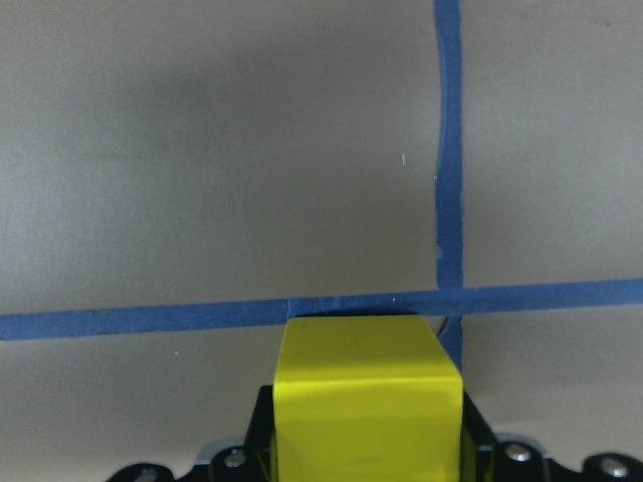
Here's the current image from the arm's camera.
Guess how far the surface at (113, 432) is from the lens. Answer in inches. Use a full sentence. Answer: In this image, the depth of the surface at (113, 432) is roughly 7.0 in.
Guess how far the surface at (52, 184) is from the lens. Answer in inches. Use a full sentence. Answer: In this image, the depth of the surface at (52, 184) is roughly 6.4 in.
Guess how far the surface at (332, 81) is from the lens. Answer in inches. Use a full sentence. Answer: In this image, the depth of the surface at (332, 81) is roughly 6.3 in.
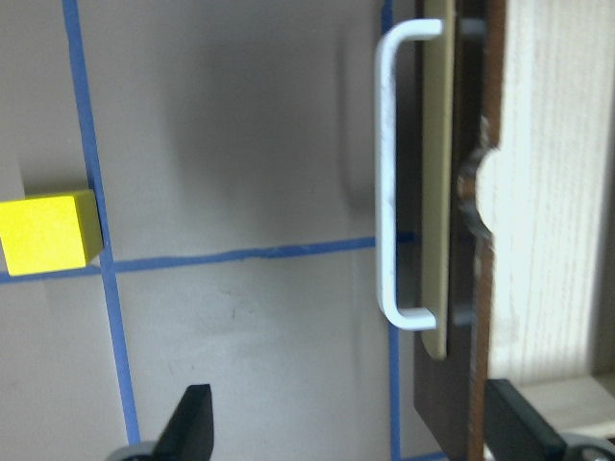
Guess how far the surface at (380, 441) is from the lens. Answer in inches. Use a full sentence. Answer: In this image, the depth of the surface at (380, 441) is roughly 17.3 in.
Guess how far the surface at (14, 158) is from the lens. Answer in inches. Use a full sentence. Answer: In this image, the depth of the surface at (14, 158) is roughly 12.9 in.
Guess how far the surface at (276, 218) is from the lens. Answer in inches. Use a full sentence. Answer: In this image, the depth of the surface at (276, 218) is roughly 14.9 in.
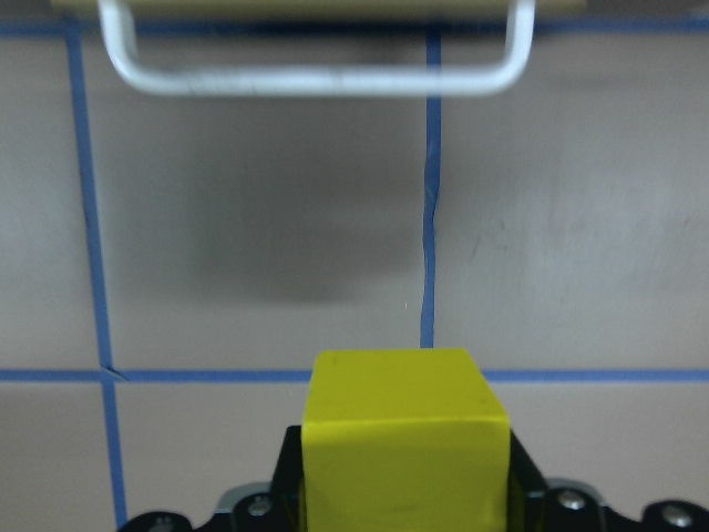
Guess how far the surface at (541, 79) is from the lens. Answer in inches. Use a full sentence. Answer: In this image, the depth of the surface at (541, 79) is roughly 13.6 in.
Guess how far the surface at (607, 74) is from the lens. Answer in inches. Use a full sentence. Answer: In this image, the depth of the surface at (607, 74) is roughly 13.6 in.
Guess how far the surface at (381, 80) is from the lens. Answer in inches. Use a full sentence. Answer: In this image, the depth of the surface at (381, 80) is roughly 8.0 in.
